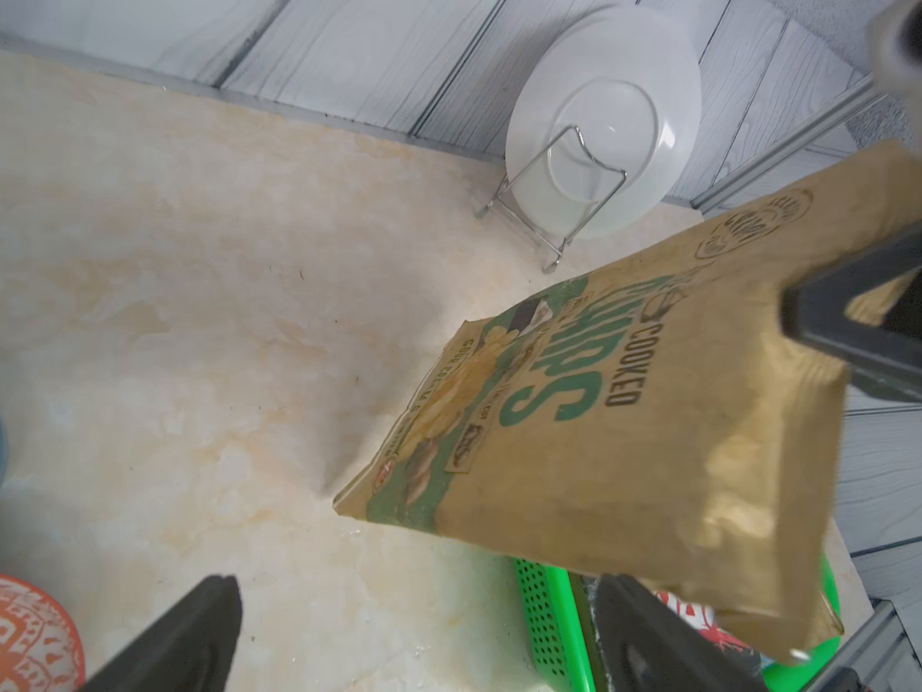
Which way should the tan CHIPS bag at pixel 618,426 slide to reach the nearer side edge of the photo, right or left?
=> right
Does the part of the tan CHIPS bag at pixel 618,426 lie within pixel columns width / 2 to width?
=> yes
